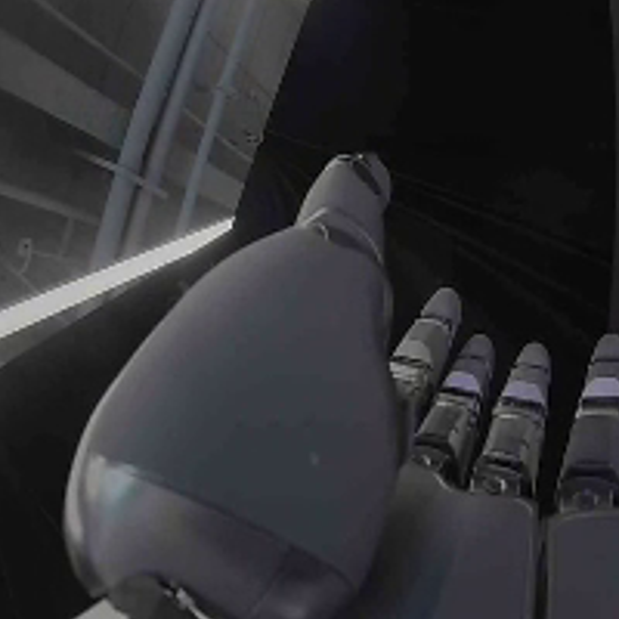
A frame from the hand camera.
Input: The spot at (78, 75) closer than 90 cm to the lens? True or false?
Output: false
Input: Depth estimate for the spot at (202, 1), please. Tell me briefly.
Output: That's 274 cm.
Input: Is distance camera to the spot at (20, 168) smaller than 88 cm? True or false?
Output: false
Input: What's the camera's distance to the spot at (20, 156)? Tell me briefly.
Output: The camera is 213 cm from the spot at (20, 156).
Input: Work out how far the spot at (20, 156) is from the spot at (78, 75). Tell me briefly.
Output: It's about 56 cm.
